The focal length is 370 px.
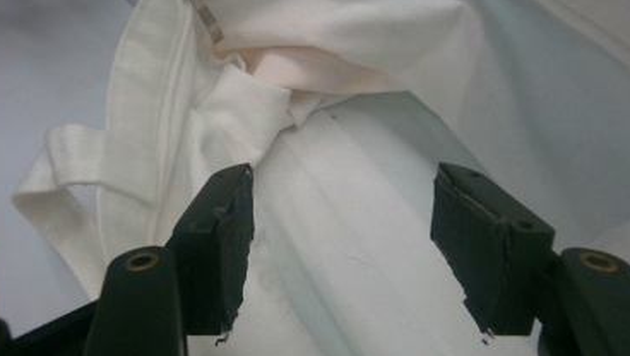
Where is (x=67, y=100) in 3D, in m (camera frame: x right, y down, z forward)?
(-0.190, -0.060, 0.281)

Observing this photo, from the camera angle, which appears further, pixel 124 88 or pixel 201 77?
pixel 201 77

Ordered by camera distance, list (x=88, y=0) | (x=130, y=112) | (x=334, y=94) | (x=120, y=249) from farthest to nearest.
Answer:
(x=88, y=0) → (x=334, y=94) → (x=130, y=112) → (x=120, y=249)

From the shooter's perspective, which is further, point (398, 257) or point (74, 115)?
point (74, 115)

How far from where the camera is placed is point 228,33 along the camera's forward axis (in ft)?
0.746

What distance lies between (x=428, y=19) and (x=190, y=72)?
0.126m

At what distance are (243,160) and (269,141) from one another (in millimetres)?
20

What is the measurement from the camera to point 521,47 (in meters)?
0.158

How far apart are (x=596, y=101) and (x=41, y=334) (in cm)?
18.6

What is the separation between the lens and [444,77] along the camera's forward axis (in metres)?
0.189

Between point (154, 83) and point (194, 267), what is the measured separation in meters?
0.135

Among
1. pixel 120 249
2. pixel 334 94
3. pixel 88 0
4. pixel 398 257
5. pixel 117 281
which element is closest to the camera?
pixel 117 281

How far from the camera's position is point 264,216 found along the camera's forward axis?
0.211 m

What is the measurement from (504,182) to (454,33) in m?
0.077

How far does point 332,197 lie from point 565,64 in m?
0.126

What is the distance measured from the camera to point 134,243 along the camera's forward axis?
15.2 centimetres

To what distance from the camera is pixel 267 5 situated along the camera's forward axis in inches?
8.43

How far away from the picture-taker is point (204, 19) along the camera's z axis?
0.218 m

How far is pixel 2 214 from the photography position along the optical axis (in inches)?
9.05

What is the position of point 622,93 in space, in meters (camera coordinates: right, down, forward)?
(0.113, -0.031, 0.135)

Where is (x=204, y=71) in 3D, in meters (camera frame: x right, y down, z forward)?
(-0.066, -0.064, 0.221)

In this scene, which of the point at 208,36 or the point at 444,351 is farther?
the point at 208,36

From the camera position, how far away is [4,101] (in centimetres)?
28.5
